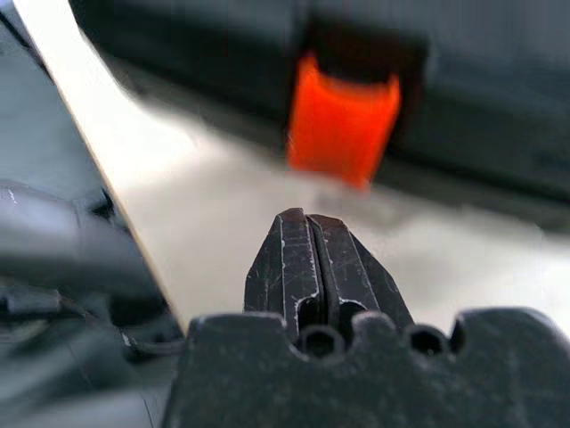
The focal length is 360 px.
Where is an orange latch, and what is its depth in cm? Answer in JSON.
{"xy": [343, 120], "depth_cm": 10.5}
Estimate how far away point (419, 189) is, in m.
0.129
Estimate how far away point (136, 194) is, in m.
0.147
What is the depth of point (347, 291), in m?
0.063
